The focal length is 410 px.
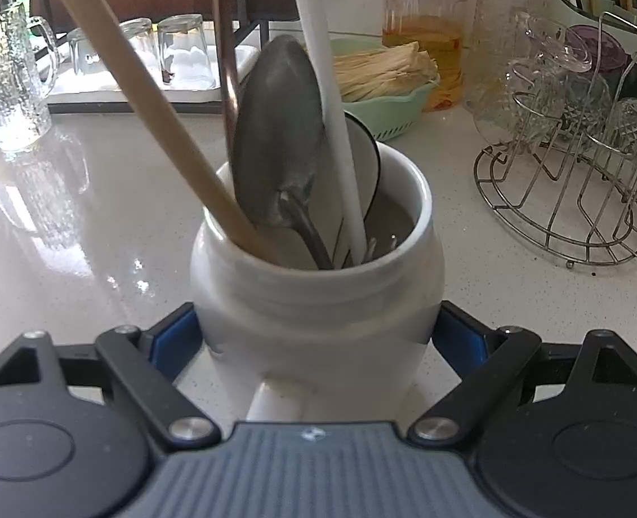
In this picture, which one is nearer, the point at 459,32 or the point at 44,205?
the point at 44,205

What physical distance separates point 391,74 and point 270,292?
25.5cm

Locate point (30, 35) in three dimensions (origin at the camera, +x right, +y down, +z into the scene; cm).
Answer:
(-33.0, -24.1, 33.8)

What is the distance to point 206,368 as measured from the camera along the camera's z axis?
21.4 cm

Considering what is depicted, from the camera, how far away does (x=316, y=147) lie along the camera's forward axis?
94mm

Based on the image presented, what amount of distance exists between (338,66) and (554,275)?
24.3cm

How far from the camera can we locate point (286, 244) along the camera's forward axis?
100 mm

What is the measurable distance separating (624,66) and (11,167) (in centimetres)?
58.0

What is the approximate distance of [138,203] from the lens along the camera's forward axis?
0.305 metres

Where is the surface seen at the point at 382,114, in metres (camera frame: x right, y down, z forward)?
(0.051, -0.113, 0.310)

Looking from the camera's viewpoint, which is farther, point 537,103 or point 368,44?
point 368,44

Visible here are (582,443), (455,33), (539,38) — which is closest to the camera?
(582,443)

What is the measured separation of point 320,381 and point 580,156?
36.0cm

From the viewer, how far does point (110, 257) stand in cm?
26.6

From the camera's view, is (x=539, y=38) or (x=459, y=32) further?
(x=459, y=32)

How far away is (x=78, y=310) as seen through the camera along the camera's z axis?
0.234 m

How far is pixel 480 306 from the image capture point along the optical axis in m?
0.242

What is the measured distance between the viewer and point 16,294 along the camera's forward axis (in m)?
0.238

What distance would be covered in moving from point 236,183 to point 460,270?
0.207 metres

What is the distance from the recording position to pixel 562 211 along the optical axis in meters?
0.299

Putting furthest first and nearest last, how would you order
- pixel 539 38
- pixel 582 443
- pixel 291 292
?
pixel 539 38 > pixel 291 292 > pixel 582 443

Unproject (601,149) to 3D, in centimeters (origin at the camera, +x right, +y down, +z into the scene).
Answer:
(25.3, -8.9, 29.9)

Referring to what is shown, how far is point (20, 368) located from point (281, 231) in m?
0.068
